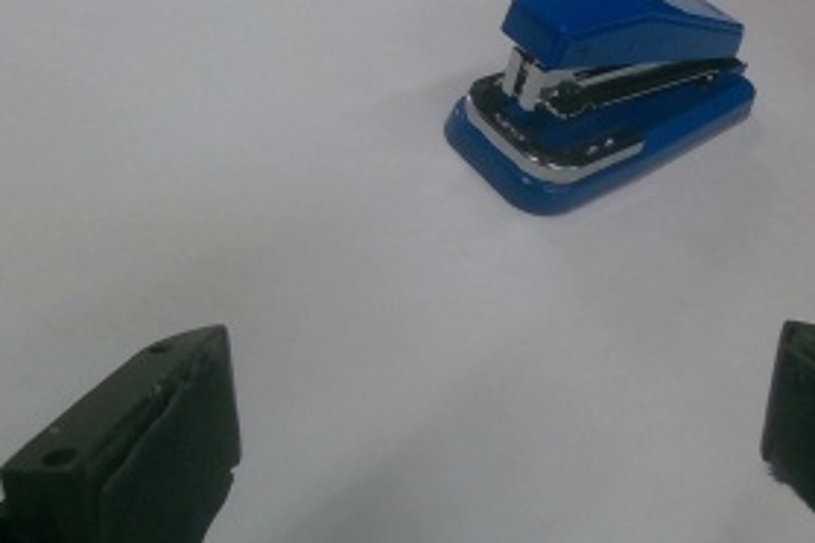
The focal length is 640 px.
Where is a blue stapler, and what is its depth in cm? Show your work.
Location: (626, 86)
Opposite edges: (458, 144), (721, 12)
Apparent size = √((721 − 458)² + (144 − 12)²) = 294 px
Real size ≈ 10.9 cm
Depth = focal length × real size / apparent size = 640 × 10.9 / 294 = 23.7 cm
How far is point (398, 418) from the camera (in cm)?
15.9
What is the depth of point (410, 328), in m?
0.18
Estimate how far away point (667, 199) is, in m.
0.23
